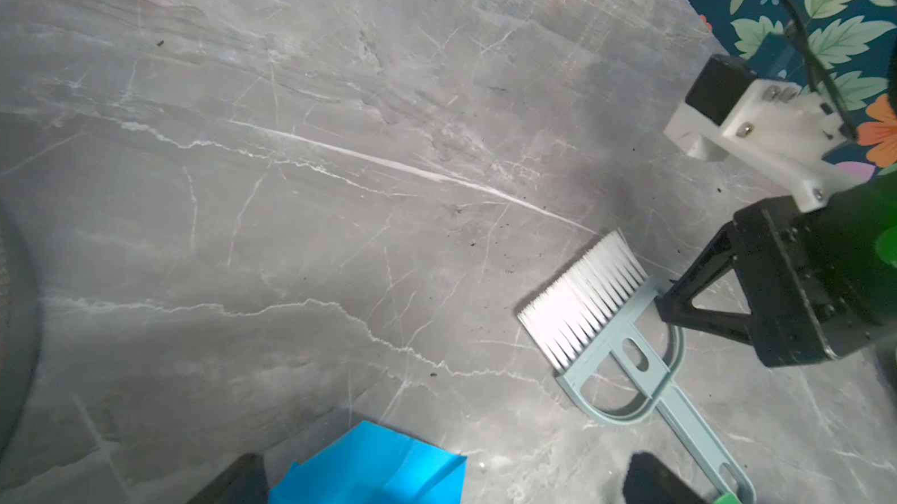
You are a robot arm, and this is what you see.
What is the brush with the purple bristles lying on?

The bristles are white; it's on a grey marbled surface.

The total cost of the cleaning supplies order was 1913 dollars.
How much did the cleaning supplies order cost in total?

The order cost 1913 dollars in total.

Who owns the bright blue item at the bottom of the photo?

Can't tell from the photo.

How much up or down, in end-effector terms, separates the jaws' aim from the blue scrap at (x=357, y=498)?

0.066 m down

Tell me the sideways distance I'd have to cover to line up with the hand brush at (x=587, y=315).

0.089 m right

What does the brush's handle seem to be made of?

It seems to be made of plastic.

